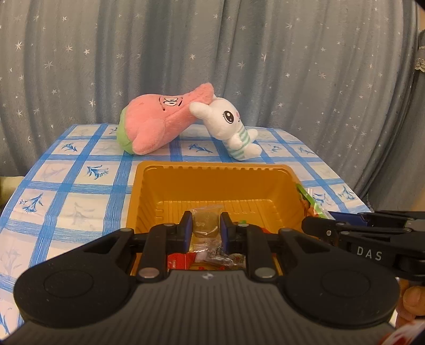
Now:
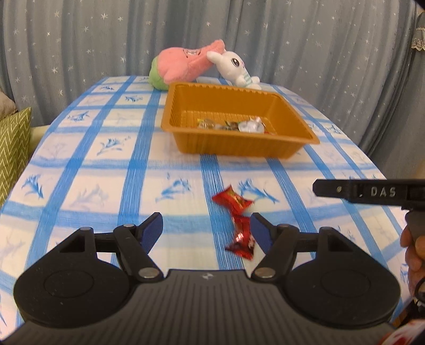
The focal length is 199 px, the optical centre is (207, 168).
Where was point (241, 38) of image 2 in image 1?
[233, 72]
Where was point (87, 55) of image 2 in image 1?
[52, 96]
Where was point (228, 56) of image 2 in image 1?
[218, 108]
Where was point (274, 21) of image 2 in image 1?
[272, 50]
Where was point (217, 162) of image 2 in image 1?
hidden
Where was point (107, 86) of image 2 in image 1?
[71, 143]
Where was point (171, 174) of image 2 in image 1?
hidden
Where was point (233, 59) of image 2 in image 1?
[225, 112]
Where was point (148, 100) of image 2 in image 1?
[115, 175]
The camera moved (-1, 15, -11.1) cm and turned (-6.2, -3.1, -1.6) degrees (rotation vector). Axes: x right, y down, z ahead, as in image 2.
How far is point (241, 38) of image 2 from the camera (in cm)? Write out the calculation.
In image 1: (233, 72)
Lens distortion: too large to triangulate
Estimated depth ~ 68.3 cm
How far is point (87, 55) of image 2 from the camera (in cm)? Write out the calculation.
In image 1: (52, 96)
Lens distortion: too large to triangulate
Estimated depth ~ 61.8 cm
